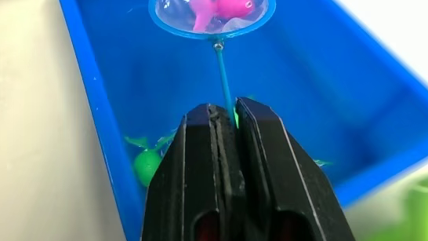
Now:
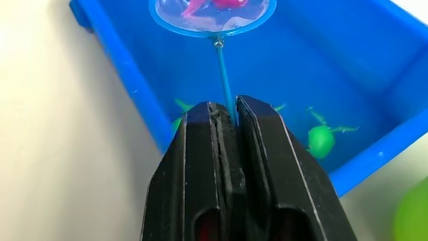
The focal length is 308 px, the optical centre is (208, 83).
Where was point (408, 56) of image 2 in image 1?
[388, 96]
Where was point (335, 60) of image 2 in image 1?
[319, 89]
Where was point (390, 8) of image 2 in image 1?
[375, 46]
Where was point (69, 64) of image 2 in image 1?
[53, 66]
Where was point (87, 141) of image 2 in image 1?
[59, 147]
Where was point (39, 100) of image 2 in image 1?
[19, 100]
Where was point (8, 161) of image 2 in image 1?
out of view
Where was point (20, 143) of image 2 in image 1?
out of view
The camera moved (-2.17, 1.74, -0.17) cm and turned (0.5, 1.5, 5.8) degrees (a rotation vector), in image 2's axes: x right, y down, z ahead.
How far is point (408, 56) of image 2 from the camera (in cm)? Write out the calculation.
Same point in image 1: (388, 96)
Lens distortion: small
Without the rotation = (388, 96) rotated by (-0.5, -1.5, -5.8) degrees = (378, 81)
Shift in x = 378 - 408 = -30 px
Pixels from centre = 378 - 208 = 170 px
Depth = (focal length · move right - pixels from centre · move ahead) / shift = (308 · (-2.17) - 170 · (-0.17)) / (-30) = (-668.36 - (-28.9)) / (-30) = -639.46 / (-30) = 21.3 cm
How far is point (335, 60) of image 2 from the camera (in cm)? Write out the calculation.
Same point in image 1: (319, 89)
Lens distortion: small
Without the rotation = (319, 89) rotated by (-0.5, -1.5, -5.8) degrees = (310, 81)
Shift in x = 310 - 335 = -25 px
Pixels from centre = 310 - 208 = 102 px
Depth = (focal length · move right - pixels from centre · move ahead) / shift = (308 · (-2.17) - 102 · (-0.17)) / (-25) = (-668.36 - (-17.34)) / (-25) = -651.02 / (-25) = 26.0 cm
